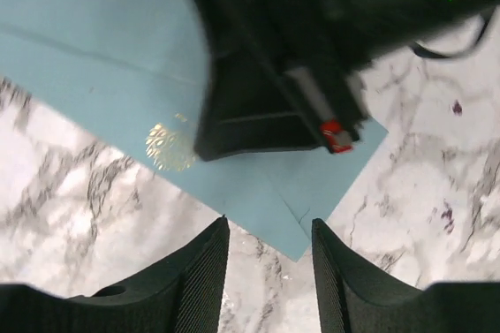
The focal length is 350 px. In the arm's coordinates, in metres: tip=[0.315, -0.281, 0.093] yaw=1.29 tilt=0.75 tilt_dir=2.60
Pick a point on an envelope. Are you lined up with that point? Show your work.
Envelope: at (104, 41)
Going straight down, the gripper lands at: (246, 193)
Gap right in the image ~ -0.078 m
Gap up in the image ~ 0.089 m
Image right, in the arm's axes = (cos(yaw), sin(yaw)) = (cos(1.29), sin(1.29)) = (0.277, 0.961)
Image up, in the arm's axes = (-sin(yaw), cos(yaw)) = (-0.961, 0.277)
Move = gap right * image right + gap up * image up = -0.078 * (0.277, 0.961) + 0.089 * (-0.961, 0.277) = (-0.107, -0.050) m
Target = tip + move = (0.315, -0.281) + (-0.107, -0.050) = (0.208, -0.331) m
Length of the move = sqrt((-0.107)**2 + (-0.050)**2) = 0.118 m
Lined up (within 0.02 m)? 0.118 >= 0.02, so no
